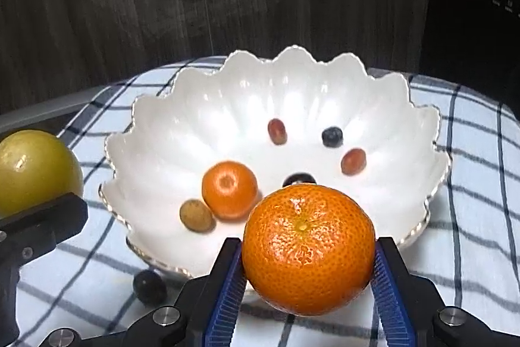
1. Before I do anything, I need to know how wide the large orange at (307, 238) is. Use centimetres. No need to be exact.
4 cm
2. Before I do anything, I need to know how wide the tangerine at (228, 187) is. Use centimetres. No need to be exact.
5 cm
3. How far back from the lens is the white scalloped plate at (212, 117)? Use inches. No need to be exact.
15 in
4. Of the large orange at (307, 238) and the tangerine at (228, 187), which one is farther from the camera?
the tangerine
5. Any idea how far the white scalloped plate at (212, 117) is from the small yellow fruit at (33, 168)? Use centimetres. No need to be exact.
26 cm
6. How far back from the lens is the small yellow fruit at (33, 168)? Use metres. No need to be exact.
0.12 m
